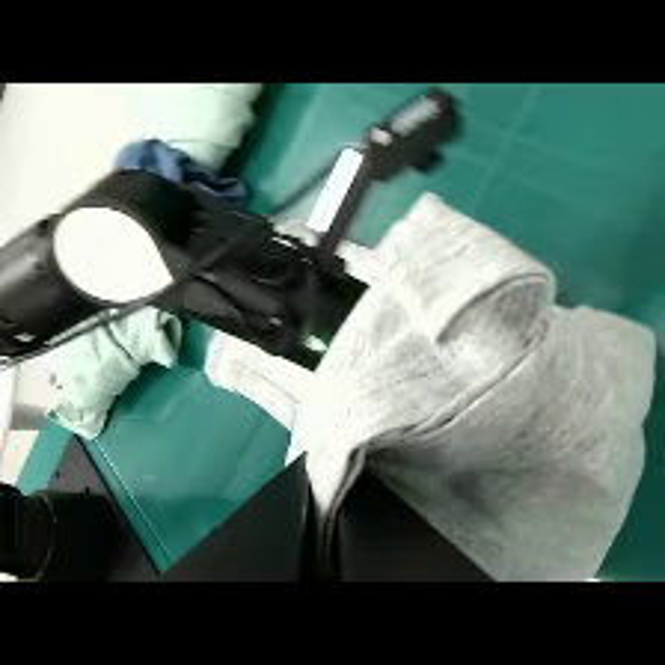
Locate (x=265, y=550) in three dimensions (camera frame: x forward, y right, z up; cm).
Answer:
(11.2, -0.4, -3.0)

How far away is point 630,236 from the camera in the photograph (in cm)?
38.8

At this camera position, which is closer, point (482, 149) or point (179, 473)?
point (482, 149)

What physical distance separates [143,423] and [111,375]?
64 mm

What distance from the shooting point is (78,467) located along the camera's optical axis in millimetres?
823

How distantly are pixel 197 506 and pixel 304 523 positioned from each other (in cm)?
53.4

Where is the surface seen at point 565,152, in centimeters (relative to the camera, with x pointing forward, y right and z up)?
(42.5, 17.2, 13.5)

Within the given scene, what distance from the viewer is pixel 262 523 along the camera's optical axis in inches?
4.76

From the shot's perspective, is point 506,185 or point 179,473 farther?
point 179,473

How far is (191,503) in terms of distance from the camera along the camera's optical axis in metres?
0.647

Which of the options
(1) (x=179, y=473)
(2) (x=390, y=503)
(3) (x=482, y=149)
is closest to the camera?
(2) (x=390, y=503)

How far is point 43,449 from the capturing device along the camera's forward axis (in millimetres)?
911

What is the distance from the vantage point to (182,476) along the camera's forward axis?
664 millimetres

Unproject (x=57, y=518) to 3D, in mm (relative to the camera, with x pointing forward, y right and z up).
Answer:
(707, -239, -154)

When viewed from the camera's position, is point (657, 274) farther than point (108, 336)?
No

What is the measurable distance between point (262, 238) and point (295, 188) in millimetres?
311

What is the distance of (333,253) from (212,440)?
0.337 meters

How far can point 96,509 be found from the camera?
748 millimetres

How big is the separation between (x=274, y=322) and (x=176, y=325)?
0.378 meters

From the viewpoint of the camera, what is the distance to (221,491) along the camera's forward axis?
61.7 centimetres

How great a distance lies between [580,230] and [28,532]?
1.902ft

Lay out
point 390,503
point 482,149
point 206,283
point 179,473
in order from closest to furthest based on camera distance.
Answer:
point 390,503
point 206,283
point 482,149
point 179,473

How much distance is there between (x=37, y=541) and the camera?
696mm
